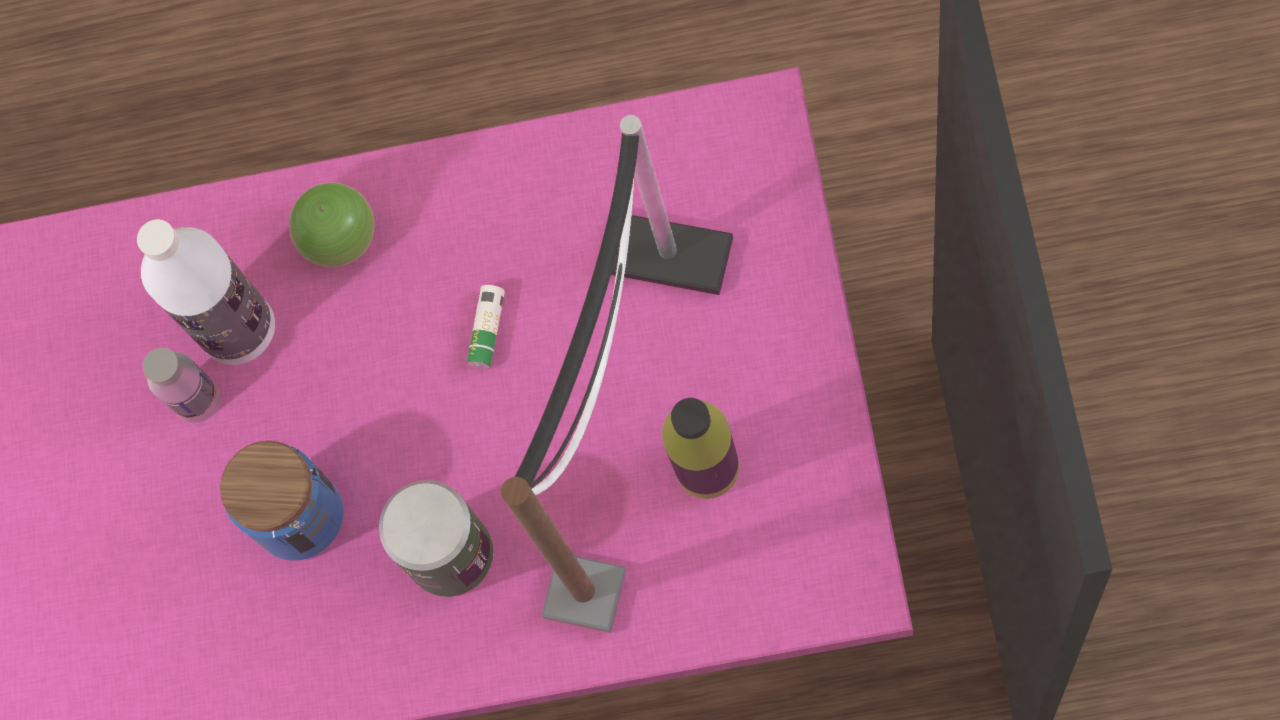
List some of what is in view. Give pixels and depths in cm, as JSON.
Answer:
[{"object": "jar", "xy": [281, 500], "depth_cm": 176.8}, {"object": "bottle", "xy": [181, 385], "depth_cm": 184.2}]

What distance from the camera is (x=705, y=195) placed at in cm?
192.4

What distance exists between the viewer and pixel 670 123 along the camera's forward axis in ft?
6.396

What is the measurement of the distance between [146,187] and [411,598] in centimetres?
130.3

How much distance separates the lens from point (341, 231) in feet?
6.191

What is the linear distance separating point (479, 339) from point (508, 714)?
929mm

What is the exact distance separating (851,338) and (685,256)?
0.522 feet

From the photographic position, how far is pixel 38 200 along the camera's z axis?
2.990m

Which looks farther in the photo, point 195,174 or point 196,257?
point 195,174

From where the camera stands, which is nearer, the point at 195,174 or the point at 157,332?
the point at 157,332

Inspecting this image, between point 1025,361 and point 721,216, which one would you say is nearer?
point 1025,361

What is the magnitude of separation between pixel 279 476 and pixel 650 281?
0.363 metres

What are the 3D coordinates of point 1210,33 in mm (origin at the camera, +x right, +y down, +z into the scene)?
(742, -425, 2864)

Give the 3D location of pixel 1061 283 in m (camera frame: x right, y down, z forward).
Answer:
(0.533, -0.097, 2.783)

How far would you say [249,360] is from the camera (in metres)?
1.925

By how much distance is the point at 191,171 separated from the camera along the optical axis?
2976mm

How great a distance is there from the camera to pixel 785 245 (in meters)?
1.901

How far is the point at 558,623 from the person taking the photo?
1.822 m
